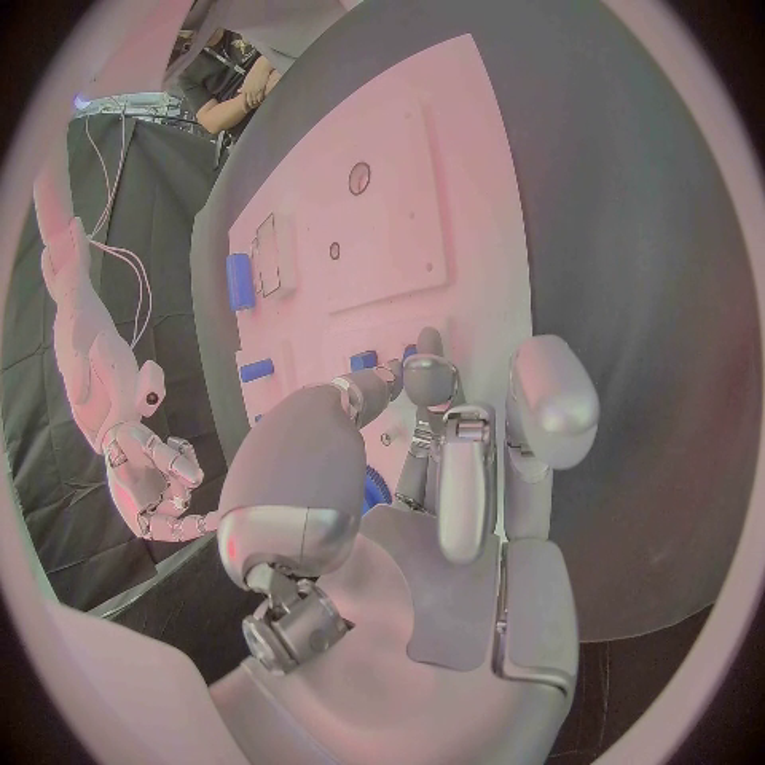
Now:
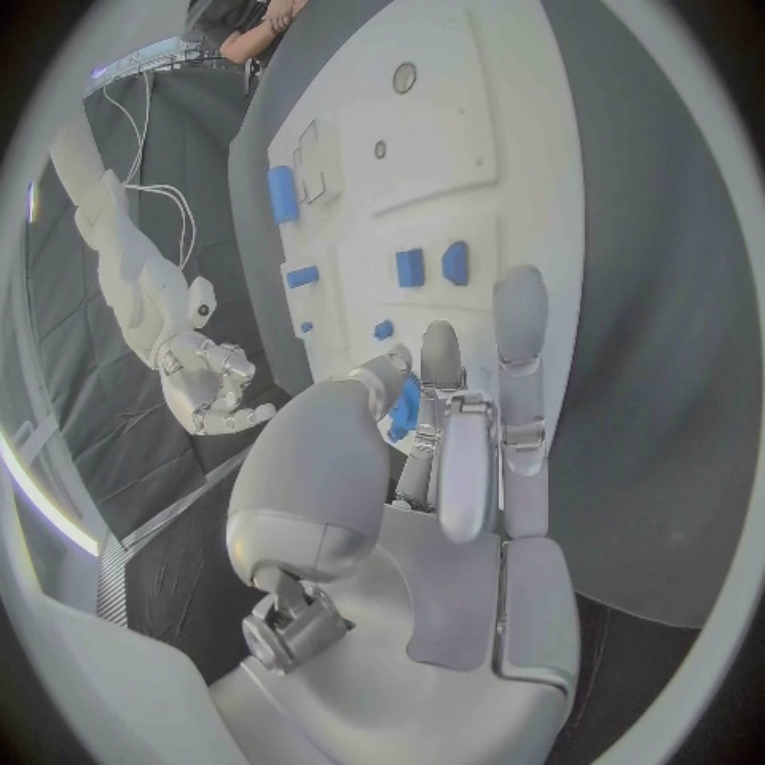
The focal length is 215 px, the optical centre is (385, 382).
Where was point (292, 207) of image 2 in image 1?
[249, 297]
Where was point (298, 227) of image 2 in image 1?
[255, 317]
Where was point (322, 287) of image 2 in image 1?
[277, 382]
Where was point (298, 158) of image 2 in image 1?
[256, 248]
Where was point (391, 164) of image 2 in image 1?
[345, 266]
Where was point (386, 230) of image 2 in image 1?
[340, 331]
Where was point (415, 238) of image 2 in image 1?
[369, 339]
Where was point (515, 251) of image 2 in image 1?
[466, 348]
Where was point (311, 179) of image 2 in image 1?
[268, 272]
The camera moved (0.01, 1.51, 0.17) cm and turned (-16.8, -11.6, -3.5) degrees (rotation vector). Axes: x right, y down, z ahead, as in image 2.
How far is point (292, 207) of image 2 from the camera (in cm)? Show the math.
Match in image 1: (249, 297)
Lens distortion: too large to triangulate
Depth by eye ≈ 23.8 cm
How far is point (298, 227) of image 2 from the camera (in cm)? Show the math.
Match in image 1: (255, 317)
Lens distortion: too large to triangulate
Depth by eye ≈ 26.2 cm
